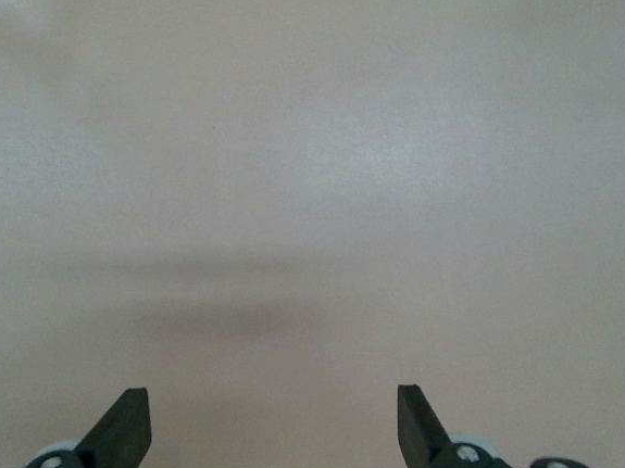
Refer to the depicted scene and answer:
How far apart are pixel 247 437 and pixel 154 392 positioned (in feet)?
0.545

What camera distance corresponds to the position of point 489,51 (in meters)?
0.609

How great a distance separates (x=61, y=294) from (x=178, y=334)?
0.200m

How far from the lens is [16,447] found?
682mm

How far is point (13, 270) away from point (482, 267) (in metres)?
0.734

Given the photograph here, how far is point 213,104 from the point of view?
62.5 cm

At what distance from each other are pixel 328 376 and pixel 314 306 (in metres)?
0.114

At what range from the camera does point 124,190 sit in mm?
640

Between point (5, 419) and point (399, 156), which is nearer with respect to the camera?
point (399, 156)

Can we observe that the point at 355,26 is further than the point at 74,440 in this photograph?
No

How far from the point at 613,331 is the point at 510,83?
1.331 feet

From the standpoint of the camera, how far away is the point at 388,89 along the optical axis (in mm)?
617

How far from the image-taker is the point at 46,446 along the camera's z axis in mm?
680

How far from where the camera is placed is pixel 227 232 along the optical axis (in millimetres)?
643

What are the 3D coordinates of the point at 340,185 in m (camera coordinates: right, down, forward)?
(0.042, -0.073, 0.632)

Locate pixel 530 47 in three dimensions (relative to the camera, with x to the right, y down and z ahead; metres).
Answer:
(0.312, -0.267, 0.607)

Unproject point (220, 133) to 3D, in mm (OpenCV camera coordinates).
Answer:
(-139, -151, 629)

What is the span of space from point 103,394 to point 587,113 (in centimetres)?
85.9

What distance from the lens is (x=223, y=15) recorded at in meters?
0.614

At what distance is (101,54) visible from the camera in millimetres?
623

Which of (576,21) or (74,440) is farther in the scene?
(74,440)
